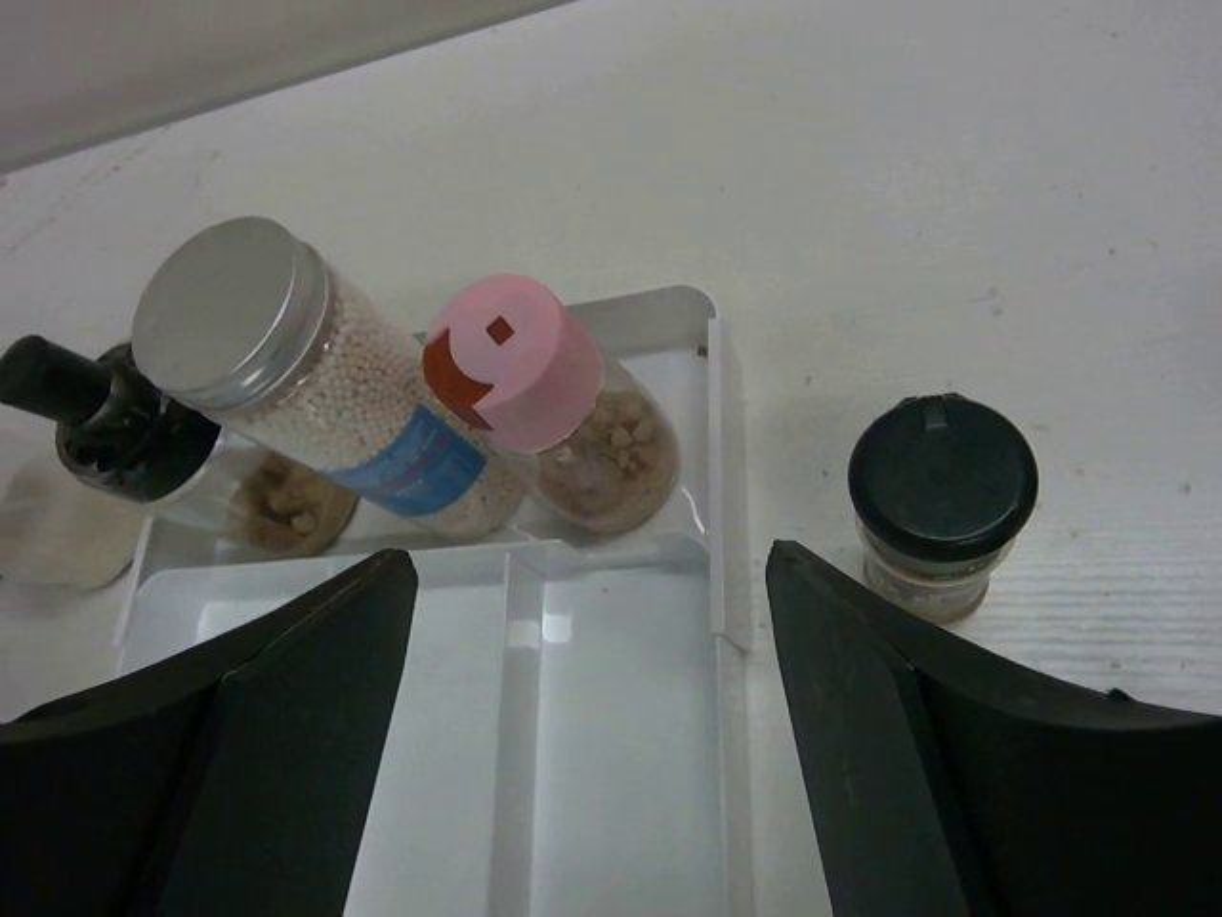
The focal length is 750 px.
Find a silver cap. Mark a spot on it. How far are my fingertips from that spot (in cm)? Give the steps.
Where the fingertips would meet: pixel (589, 562), depth ≈ 14.9 cm
Silver cap: pixel (231, 310), depth ≈ 20.3 cm
Ahead = object depth - fingertip depth = 20.3 - 14.9 = 5.4 cm
Right of the fingertips ≈ -9.9 cm
Down from the fingertips ≈ -6.1 cm
Straight-line distance = sqrt(ahead^2 + right^2 + down^2) = sqrt(5.4^2 + (-9.9)^2 + (-6.1)^2) = 12.8 cm
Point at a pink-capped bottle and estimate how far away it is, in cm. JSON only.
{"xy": [516, 367], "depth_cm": 21.7}
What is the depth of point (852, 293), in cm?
31.2
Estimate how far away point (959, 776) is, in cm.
6.6
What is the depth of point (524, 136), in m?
0.412
